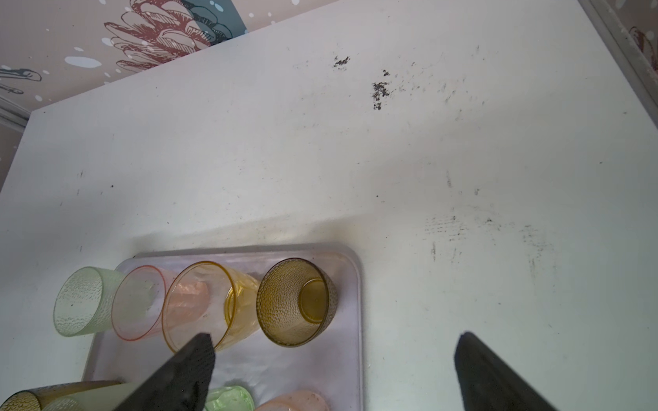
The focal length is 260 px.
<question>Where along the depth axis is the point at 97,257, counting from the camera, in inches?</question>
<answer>Approx. 17.7 in.</answer>
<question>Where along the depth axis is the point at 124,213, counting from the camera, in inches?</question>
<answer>Approx. 18.2 in.</answer>
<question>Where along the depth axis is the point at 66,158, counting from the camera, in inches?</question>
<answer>Approx. 21.9 in.</answer>
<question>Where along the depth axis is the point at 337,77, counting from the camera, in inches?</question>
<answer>Approx. 16.5 in.</answer>
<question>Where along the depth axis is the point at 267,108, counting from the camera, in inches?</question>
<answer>Approx. 17.4 in.</answer>
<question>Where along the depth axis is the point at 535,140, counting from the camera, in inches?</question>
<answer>Approx. 12.1 in.</answer>
